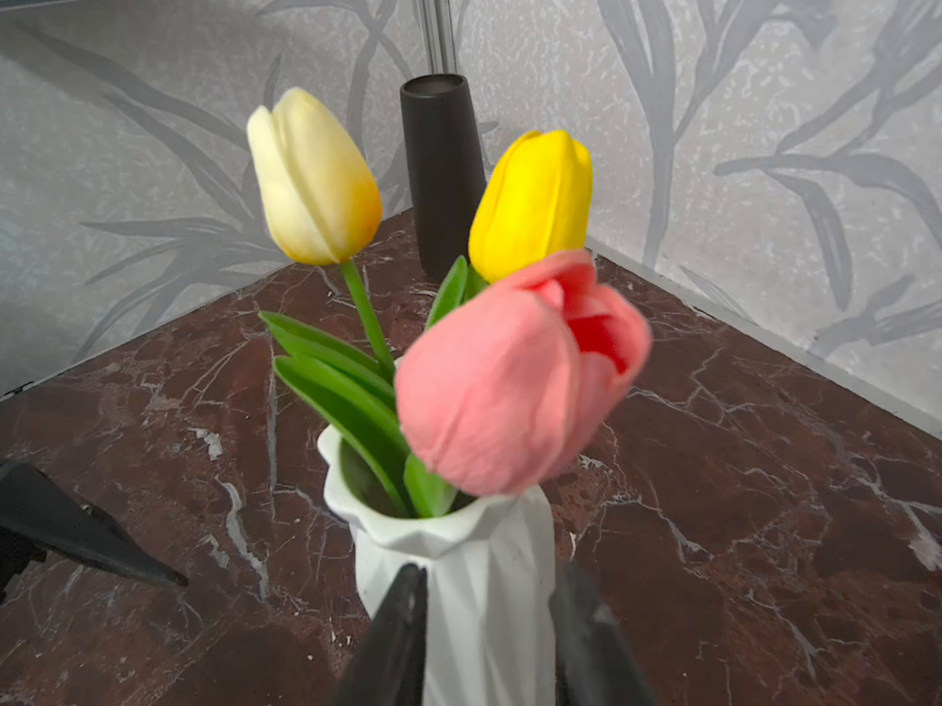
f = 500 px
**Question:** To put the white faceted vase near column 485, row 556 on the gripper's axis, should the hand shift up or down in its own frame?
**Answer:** down

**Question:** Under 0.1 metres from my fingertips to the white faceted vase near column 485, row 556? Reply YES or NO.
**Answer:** YES

